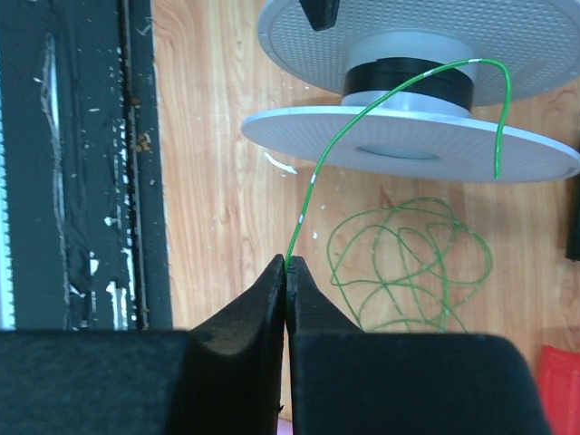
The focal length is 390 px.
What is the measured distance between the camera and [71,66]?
37.1 centimetres

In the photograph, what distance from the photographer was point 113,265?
372 millimetres

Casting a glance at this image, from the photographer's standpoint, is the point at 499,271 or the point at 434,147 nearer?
the point at 434,147

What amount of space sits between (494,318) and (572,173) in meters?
0.191

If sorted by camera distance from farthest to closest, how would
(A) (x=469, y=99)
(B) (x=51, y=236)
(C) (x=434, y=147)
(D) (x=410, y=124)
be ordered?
(B) (x=51, y=236)
(A) (x=469, y=99)
(C) (x=434, y=147)
(D) (x=410, y=124)

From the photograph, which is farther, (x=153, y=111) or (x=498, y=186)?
(x=153, y=111)

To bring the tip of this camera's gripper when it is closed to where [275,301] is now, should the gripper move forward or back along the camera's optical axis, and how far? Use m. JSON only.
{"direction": "back", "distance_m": 0.049}

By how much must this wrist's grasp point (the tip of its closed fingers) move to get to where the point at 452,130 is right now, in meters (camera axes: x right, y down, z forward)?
(0.067, -0.054, 0.009)

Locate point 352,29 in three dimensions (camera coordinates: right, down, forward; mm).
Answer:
(35, -103, 211)

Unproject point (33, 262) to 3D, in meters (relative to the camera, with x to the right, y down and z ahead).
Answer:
(-0.242, 0.042, 0.375)

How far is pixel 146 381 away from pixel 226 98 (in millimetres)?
354

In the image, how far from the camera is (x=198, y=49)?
36.2cm

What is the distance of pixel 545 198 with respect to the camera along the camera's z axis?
33.6cm

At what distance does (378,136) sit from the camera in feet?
0.608

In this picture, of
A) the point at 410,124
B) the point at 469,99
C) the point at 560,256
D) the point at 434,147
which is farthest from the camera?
the point at 560,256

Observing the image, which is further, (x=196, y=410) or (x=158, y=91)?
(x=158, y=91)

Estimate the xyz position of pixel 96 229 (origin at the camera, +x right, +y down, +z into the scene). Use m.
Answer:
(-0.181, 0.011, 0.372)

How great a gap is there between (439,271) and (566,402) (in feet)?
0.453

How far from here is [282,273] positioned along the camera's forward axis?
0.409 ft

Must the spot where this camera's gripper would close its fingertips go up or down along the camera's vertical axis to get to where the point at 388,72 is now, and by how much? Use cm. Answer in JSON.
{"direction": "up", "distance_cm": 9.9}

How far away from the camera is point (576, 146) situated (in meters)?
0.332

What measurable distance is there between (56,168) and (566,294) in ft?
1.577

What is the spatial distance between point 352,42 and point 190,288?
254 mm

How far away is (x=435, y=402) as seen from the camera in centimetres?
3.0

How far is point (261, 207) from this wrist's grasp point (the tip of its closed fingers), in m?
0.212

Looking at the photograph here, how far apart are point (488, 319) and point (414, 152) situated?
217mm

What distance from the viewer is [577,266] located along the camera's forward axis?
1.095 feet
